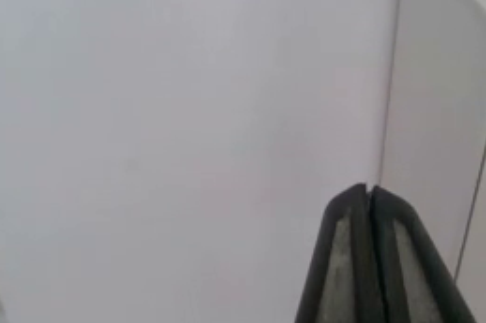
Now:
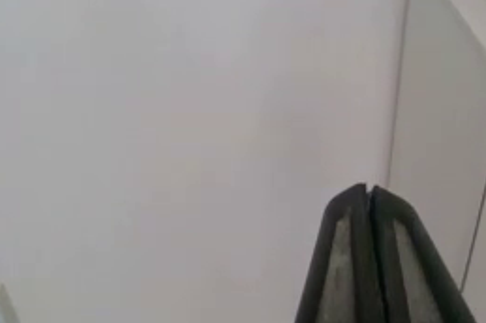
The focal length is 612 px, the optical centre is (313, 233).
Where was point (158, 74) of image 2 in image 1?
[145, 50]
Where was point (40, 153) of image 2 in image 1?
[23, 133]
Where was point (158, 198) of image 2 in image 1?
[146, 180]
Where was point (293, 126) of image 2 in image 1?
[284, 106]
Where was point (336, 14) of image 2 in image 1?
out of view
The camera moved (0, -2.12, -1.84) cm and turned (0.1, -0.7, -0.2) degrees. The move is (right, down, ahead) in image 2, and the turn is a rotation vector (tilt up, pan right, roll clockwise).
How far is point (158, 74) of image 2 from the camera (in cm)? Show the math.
In image 1: (145, 50)
Lens distortion: small
Without the rotation = (145, 50) rotated by (-0.1, 0.7, 0.2) degrees = (154, 51)
Disparity in y = 51 − 74 = -23 px
Pixels from centre = 51 − 233 = -182 px
Depth = (focal length × move down − pixels from centre × move ahead) ÷ disparity = (612 × (-2.12) − (-182) × (-1.84)) ÷ (-23) = (-1297.44 − 334.88) ÷ (-23) = -1632.32 ÷ (-23) = 71.0 cm
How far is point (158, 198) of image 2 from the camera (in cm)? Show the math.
In image 1: (146, 180)
Lens distortion: small
Without the rotation = (146, 180) rotated by (-0.1, 0.7, 0.2) degrees = (154, 181)
Disparity in y = 181 − 198 = -17 px
Pixels from centre = 181 − 233 = -52 px
Depth = (focal length × move down − pixels from centre × move ahead) ÷ disparity = (612 × (-2.12) − (-52) × (-1.84)) ÷ (-17) = (-1297.44 − 95.68) ÷ (-17) = -1393.12 ÷ (-17) = 81.9 cm
